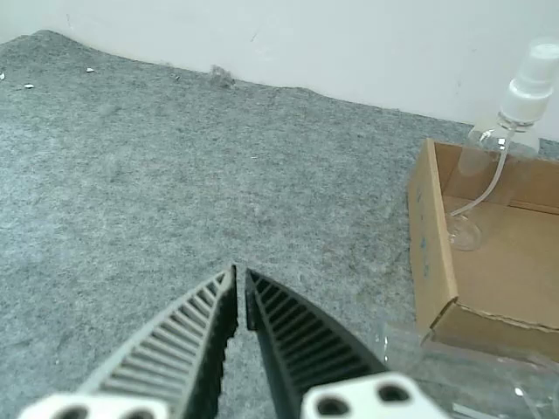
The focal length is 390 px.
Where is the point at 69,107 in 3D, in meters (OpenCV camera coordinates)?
(-0.241, -0.122, 0.457)

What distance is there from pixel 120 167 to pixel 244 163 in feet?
0.393

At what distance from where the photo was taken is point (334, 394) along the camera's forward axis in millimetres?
73

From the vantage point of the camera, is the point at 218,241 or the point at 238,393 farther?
the point at 218,241

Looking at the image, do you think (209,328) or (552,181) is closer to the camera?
(209,328)

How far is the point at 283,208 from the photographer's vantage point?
0.351m

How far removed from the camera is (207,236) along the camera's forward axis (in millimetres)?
321

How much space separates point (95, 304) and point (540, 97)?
0.316 m

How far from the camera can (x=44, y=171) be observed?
0.371m

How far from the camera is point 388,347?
24.6 centimetres

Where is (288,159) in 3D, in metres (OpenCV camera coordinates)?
(0.010, -0.056, 0.407)

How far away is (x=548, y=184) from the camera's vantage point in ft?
1.076

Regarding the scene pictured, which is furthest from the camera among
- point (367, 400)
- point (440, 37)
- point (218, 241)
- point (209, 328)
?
point (440, 37)

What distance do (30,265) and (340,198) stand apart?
256mm

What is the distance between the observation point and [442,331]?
23.6 centimetres

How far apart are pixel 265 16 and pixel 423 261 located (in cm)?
37.4

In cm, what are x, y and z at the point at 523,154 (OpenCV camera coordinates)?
(16.7, -4.0, 26.9)

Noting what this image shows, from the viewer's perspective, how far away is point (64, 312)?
26.4 centimetres

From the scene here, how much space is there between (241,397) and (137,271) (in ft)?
0.400

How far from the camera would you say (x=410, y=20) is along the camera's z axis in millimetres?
449

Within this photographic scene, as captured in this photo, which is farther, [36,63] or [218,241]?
[36,63]

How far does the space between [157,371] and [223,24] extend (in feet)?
1.712

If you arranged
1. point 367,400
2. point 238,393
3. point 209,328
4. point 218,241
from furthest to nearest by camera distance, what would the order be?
point 218,241
point 238,393
point 209,328
point 367,400
